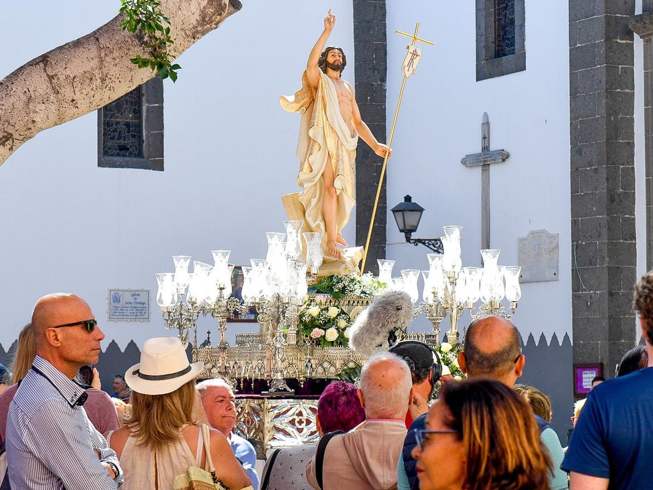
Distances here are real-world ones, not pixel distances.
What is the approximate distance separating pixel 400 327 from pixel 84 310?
136 inches

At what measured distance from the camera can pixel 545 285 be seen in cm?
1600

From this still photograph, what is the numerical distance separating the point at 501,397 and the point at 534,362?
13.2m

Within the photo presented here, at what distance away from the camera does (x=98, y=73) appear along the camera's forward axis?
5.69 m

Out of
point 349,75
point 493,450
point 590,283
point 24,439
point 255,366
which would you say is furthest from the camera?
point 349,75

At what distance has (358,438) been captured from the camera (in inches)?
192

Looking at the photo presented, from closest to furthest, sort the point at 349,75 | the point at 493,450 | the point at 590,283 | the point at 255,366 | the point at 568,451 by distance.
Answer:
the point at 493,450 → the point at 568,451 → the point at 255,366 → the point at 590,283 → the point at 349,75

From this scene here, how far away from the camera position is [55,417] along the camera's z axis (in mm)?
4717

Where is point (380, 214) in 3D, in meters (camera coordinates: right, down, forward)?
(0.72, -0.40, 18.69)

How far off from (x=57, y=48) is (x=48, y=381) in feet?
5.00

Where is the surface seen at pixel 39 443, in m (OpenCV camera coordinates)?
(-0.96, 0.67, 4.71)

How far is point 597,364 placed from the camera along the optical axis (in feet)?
49.7

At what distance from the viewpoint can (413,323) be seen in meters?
16.7

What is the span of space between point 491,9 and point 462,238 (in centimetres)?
279

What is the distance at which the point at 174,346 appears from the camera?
4.86 meters

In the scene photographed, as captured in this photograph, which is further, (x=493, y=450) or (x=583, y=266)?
(x=583, y=266)

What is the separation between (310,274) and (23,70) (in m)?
6.59

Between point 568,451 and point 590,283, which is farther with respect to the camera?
point 590,283

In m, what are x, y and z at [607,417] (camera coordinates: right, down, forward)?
(0.76, 0.47, 3.83)

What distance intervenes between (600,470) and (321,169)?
8839 millimetres

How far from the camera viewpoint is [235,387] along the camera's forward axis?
37.3 feet

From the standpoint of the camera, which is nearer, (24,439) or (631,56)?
(24,439)

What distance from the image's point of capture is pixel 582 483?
3823 mm
